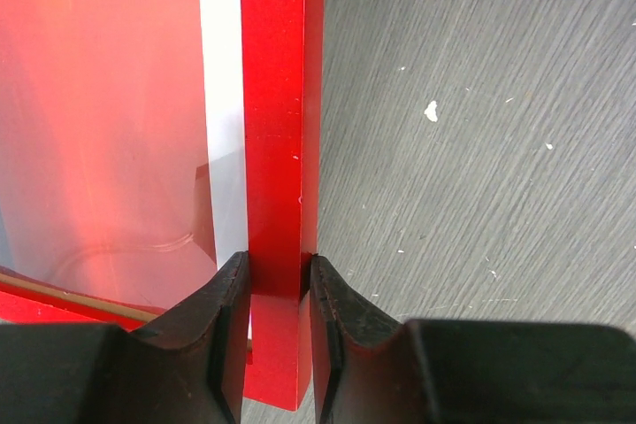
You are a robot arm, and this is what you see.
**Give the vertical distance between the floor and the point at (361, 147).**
Its height is 0.000 meters.

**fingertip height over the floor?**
I'd estimate 0.085 meters.

